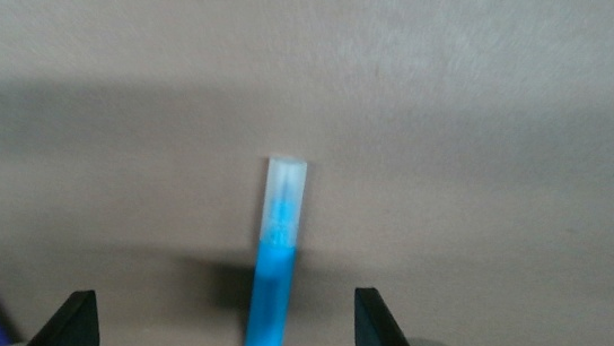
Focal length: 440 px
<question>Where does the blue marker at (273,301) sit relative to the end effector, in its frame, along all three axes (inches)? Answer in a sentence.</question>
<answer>The move that takes the tool tip to the blue marker at (273,301), in its own frame, is 0.7 in right, 0.4 in down and 0.6 in forward.</answer>
